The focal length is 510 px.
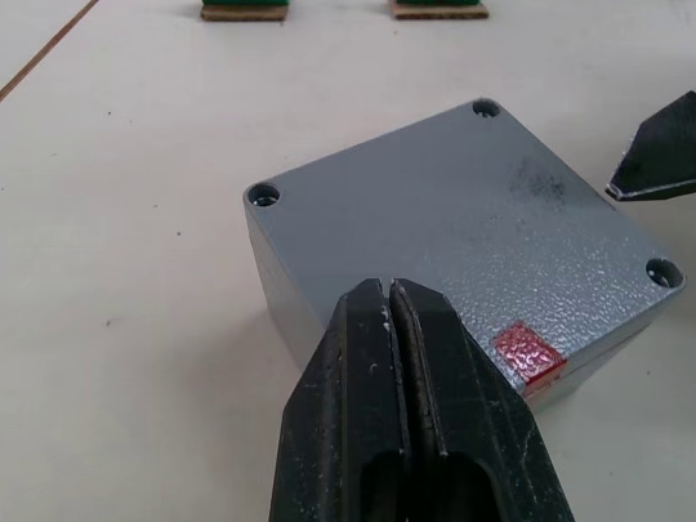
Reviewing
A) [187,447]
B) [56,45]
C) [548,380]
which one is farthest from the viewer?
[56,45]

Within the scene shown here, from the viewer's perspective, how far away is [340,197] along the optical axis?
0.395 ft

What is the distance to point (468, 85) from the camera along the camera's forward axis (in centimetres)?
23.1

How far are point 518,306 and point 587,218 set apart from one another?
0.104ft

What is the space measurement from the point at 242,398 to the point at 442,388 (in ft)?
0.294

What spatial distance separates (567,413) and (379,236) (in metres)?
0.078

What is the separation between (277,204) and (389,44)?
6.44 inches

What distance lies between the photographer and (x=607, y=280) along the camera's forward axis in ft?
0.357

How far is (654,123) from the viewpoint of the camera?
0.510 ft

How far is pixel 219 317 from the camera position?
0.156 metres

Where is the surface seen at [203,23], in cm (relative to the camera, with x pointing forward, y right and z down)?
(25.0, -7.3, -11.9)

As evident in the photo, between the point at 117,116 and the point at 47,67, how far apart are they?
53mm

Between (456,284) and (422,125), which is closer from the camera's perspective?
(456,284)

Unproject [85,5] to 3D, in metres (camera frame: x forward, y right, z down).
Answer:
(0.255, -0.136, -0.132)

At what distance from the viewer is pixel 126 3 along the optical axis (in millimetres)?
259

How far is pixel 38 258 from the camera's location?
165 mm

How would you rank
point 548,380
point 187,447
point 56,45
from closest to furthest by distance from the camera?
point 548,380 < point 187,447 < point 56,45

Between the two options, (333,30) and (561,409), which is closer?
(561,409)

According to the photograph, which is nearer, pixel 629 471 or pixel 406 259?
pixel 406 259

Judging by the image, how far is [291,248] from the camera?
0.366ft

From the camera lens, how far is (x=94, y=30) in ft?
0.798

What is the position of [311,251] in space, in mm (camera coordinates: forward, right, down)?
(111, -8, -2)

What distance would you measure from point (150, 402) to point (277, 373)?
3.6 centimetres
